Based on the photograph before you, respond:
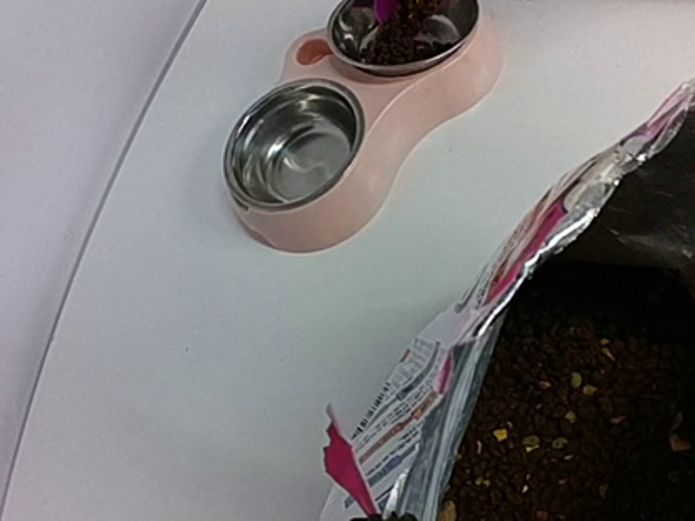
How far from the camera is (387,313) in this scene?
44.6 centimetres

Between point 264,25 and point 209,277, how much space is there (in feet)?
1.045

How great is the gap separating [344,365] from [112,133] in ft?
1.385

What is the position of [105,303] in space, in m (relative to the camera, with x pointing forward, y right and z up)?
(0.564, -0.256, -0.046)

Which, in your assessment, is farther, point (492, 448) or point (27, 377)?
point (27, 377)

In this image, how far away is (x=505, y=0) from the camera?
1.712 feet

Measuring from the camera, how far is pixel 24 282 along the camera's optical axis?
1.837 ft

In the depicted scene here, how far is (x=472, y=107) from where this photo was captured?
0.489 metres

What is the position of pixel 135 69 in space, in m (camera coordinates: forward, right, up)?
(0.659, -0.271, 0.241)

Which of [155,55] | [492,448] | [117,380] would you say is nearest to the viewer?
[492,448]

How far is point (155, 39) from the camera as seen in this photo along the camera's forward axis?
67.5cm

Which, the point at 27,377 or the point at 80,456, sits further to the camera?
the point at 27,377

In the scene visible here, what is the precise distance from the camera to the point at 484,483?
0.926 feet

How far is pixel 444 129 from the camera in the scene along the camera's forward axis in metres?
0.490

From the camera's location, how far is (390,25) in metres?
0.464

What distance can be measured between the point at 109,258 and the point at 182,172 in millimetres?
125

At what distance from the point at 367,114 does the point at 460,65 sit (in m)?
0.092

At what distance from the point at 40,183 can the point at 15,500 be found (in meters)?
0.353

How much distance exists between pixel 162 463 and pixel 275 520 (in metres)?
0.124

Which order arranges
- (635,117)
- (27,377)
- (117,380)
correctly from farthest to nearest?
1. (27,377)
2. (117,380)
3. (635,117)

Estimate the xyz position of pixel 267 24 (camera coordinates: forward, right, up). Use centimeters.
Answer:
(63.5, -9.8, 28.2)

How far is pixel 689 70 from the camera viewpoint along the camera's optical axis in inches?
16.61

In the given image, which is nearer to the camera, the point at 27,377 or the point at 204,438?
the point at 204,438
